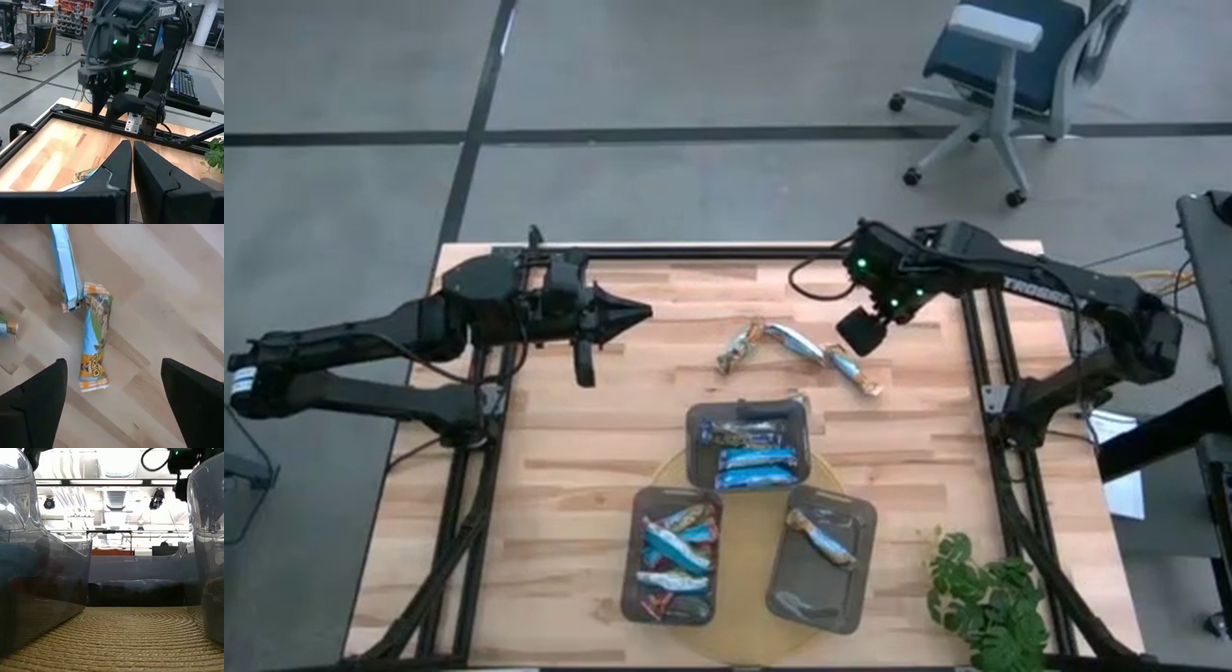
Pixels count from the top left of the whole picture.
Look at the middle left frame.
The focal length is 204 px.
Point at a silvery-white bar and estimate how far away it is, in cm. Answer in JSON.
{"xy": [64, 264], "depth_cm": 23.3}
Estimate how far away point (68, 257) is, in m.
0.23
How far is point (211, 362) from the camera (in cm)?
27.2
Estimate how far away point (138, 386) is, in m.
0.28
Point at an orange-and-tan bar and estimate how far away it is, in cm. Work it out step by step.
Position in the image: (94, 336)
Opposite edges: (93, 390), (97, 283)
Span in the image = √((97 - 93)² + (390 - 283)²) = 107 px
True span ≈ 13.6 cm
Distance = focal length · true span / span in the image = 204 · 13.6 / 107 = 25.9 cm
